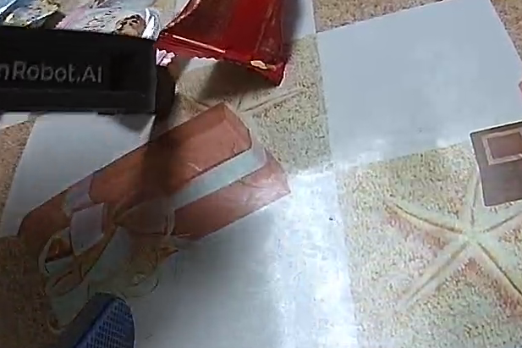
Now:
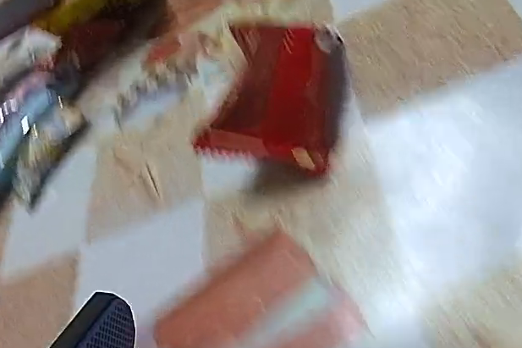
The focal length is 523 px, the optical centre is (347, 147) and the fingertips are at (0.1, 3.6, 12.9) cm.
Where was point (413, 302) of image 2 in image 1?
[336, 177]
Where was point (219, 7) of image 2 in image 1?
out of view
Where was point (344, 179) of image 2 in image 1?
[289, 74]
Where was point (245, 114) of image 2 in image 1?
[208, 14]
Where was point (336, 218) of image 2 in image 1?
[277, 103]
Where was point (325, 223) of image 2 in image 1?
[266, 107]
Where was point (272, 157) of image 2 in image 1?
[227, 51]
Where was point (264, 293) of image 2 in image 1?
[201, 161]
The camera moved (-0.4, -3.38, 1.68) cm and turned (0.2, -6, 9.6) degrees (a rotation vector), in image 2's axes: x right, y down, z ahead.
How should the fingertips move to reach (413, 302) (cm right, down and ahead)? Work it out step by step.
Match in image 1: (336, 177)
Lens distortion: small
Without the rotation = (336, 177) rotated by (-0.2, 6, -9.6) degrees = (396, 176)
Disparity in y = 176 − 302 = -126 px
Pixels from centre = 176 − 147 = 29 px
Depth = (focal length × move down − pixels from centre × move ahead) / disparity = (523 × (-3.38) − 29 × 1.68) / (-126) = (-1767.74 − 48.72) / (-126) = -1816.46 / (-126) = 14.4 cm
Right of the camera ≈ 1.9 cm
Down from the camera ≈ 4.4 cm
From the fingertips = (right, down, depth) − fingertips = (1.9, 4.4, 14.4) − (0.1, 3.6, 12.9) = (1.8, 0.8, 1.5) cm
Between the fingers? maybe
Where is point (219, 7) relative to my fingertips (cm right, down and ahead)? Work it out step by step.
Match in image 1: out of view, so can't triangulate
Estimated depth ≈ 26.5 cm
Right of the camera ≈ -6.8 cm
Down from the camera ≈ -7.5 cm
From the fingertips = (right, down, depth) − fingertips = (-6.8, -7.5, 26.5) − (0.1, 3.6, 12.9) = (-6.9, -11.1, 13.6) cm
Between the fingers? no
